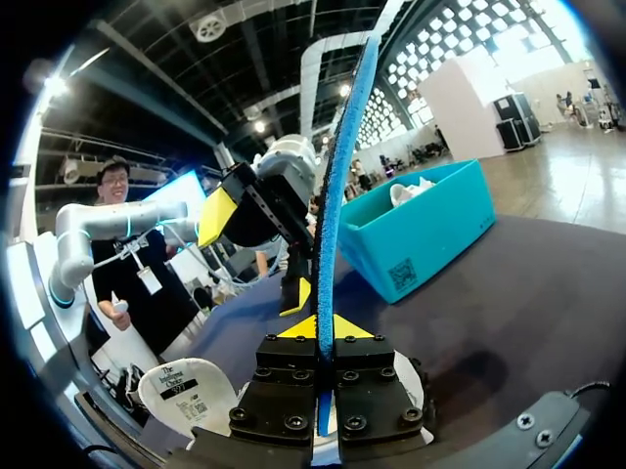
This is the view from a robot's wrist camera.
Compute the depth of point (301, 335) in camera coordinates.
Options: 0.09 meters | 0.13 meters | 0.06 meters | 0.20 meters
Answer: 0.09 meters
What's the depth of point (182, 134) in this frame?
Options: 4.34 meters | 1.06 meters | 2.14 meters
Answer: 4.34 meters
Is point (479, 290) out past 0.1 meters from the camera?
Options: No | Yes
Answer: Yes
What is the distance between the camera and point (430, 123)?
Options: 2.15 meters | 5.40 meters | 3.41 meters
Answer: 5.40 meters
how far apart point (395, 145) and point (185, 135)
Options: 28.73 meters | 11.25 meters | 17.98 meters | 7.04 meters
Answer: 7.04 meters
